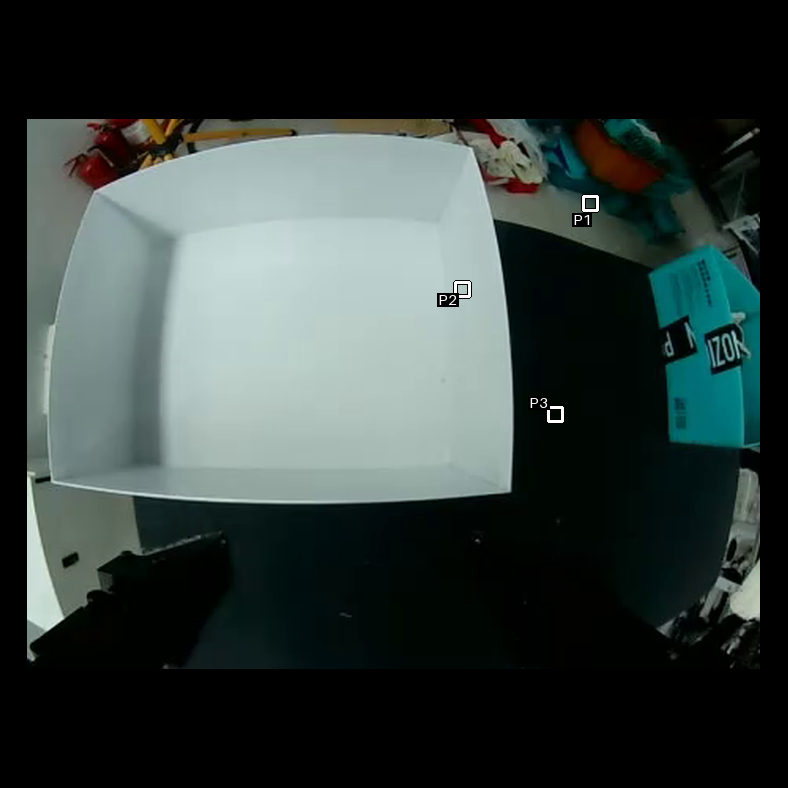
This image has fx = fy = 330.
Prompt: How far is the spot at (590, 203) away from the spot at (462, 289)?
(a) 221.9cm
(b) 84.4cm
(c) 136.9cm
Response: (b) 84.4cm

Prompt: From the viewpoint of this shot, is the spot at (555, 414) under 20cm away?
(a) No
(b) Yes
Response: (a) No

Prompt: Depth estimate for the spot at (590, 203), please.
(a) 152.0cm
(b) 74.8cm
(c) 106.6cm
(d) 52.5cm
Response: (b) 74.8cm

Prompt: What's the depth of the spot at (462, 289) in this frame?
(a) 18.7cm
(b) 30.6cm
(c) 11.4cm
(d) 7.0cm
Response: (b) 30.6cm

